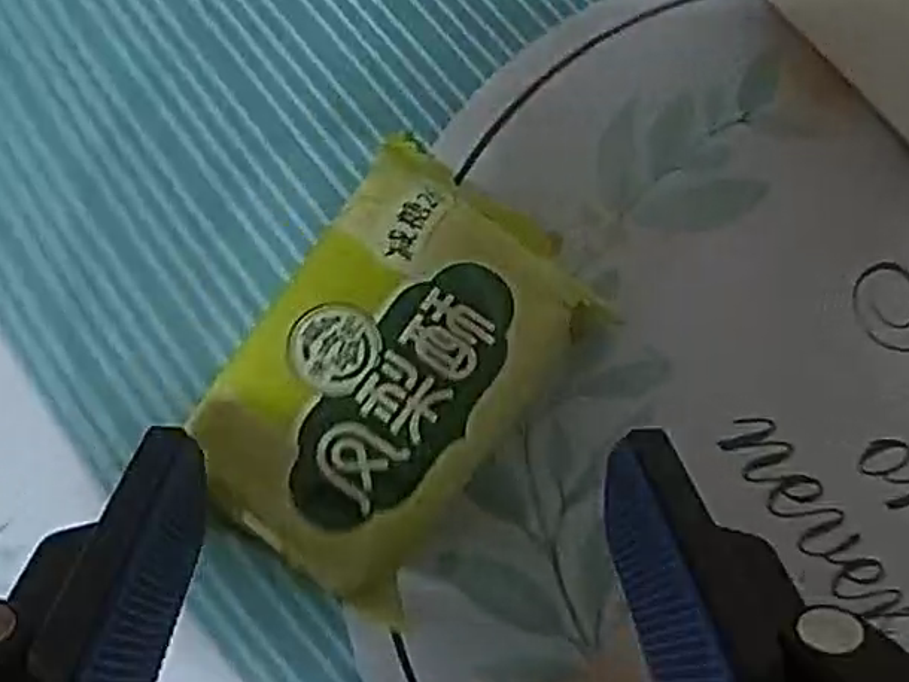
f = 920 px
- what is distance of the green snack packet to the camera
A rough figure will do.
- about 13 centimeters
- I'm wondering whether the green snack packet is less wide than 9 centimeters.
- yes
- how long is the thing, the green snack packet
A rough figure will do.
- about 6 centimeters
